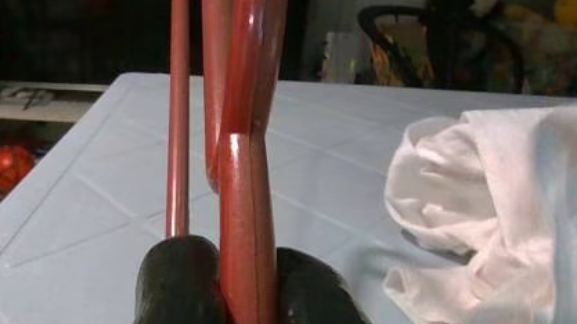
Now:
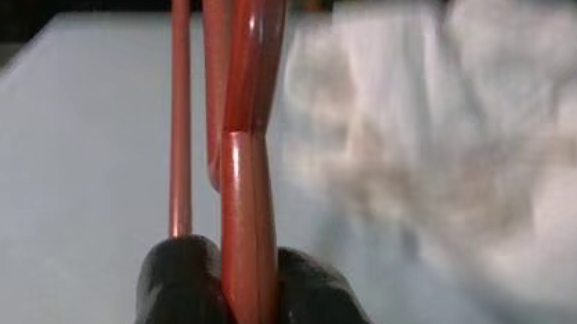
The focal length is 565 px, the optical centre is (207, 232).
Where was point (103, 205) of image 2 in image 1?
hidden
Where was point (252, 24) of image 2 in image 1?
moved
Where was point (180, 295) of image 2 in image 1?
on the gripper
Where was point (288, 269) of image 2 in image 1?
on the gripper
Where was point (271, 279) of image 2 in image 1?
on the gripper
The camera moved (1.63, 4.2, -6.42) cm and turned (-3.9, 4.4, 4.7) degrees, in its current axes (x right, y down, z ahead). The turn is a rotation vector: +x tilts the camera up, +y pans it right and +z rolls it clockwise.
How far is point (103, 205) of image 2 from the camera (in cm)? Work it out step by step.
Same point in image 1: hidden, so can't triangulate
Estimated depth ≈ 34.7 cm
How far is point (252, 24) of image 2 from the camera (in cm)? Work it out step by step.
Same point in image 1: it moved, so can't triangulate
Estimated depth ≈ 8.2 cm
